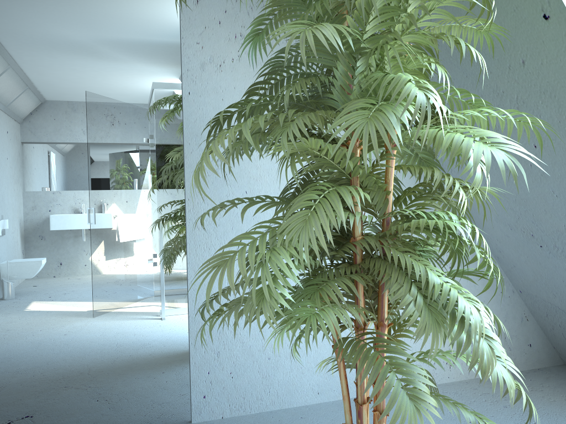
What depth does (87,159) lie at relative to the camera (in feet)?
7.06

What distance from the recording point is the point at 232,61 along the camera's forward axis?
2.32 meters

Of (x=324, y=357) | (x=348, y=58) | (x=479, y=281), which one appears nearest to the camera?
(x=348, y=58)

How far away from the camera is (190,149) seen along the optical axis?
2270mm

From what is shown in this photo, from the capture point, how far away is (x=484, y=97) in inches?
79.9

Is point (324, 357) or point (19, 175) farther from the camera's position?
point (324, 357)

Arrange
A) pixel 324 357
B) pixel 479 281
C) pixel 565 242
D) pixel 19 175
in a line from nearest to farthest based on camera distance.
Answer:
pixel 19 175, pixel 565 242, pixel 324 357, pixel 479 281

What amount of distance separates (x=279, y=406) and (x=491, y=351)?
1559 mm

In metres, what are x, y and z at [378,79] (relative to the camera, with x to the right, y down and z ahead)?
(0.20, -0.28, 1.03)

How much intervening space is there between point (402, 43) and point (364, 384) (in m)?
0.88

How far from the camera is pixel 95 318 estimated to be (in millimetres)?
2174

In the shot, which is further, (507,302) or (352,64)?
(507,302)

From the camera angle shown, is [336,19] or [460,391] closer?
[336,19]

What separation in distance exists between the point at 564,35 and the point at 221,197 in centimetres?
149

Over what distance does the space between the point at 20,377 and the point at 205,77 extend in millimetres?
1545

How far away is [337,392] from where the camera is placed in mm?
2521

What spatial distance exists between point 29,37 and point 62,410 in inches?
63.5

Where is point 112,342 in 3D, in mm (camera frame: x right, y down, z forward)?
(-764, 583, 2197)

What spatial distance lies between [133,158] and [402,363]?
153 centimetres

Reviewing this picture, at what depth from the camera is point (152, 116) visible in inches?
87.9

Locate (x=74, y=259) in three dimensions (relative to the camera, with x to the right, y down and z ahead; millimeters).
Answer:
(-910, 207, 2144)

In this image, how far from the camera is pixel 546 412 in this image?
2.32 meters

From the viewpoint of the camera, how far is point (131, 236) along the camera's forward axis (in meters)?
2.21
